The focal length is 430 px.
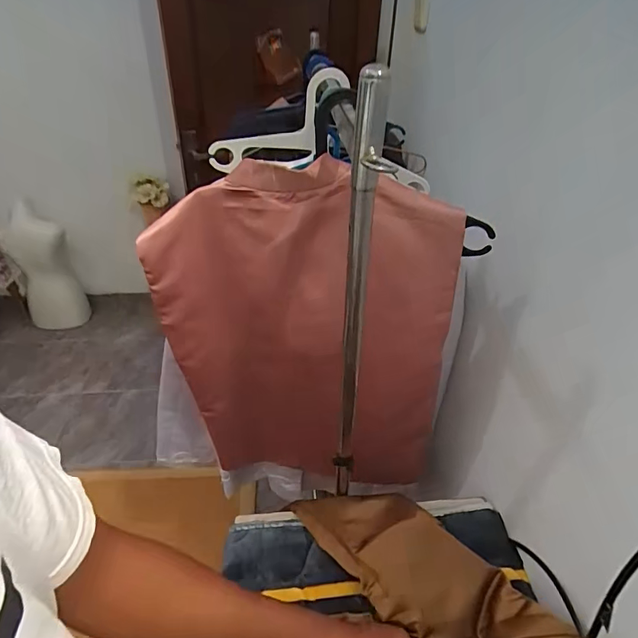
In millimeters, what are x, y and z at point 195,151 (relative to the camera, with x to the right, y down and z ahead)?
(-588, -797, 2044)

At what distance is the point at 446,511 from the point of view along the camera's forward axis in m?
0.657

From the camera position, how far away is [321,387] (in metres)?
0.739

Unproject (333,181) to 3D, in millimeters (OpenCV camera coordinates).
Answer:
(18, -168, 527)

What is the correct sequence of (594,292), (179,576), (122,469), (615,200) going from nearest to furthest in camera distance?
(179,576) < (615,200) < (594,292) < (122,469)

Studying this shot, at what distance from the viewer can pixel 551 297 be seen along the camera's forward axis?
2.232 ft

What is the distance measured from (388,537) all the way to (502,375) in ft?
1.169

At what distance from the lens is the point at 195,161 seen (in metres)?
2.100

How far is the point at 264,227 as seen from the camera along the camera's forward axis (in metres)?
0.576

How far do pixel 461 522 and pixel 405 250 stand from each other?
0.418 metres

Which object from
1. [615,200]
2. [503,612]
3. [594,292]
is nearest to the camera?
[503,612]

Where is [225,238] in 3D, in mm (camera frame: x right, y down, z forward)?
(-127, -109, 580)

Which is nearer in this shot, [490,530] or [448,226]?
[448,226]

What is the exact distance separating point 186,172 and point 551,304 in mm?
2084

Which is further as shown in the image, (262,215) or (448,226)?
(262,215)

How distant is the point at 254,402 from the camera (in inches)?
30.31

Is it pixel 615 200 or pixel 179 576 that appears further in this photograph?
pixel 615 200

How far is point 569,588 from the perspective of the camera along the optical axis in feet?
1.833

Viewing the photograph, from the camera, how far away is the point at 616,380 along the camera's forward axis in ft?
2.505

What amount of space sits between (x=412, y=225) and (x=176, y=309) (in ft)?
1.203

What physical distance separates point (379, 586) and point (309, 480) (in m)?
0.338

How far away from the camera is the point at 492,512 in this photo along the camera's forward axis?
0.653 m

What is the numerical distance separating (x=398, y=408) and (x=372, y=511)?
16.4 cm
